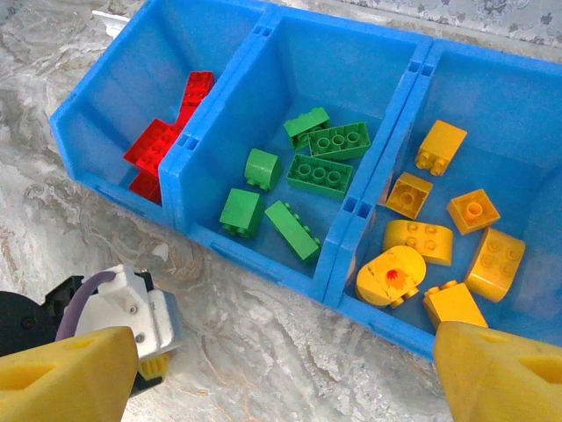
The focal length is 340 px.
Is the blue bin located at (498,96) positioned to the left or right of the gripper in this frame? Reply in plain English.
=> Confirmed: right.
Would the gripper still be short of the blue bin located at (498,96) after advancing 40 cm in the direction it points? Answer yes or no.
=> No
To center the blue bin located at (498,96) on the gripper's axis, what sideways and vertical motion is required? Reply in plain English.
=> The gripper should go 18.8 cm right and 3.6 cm up.
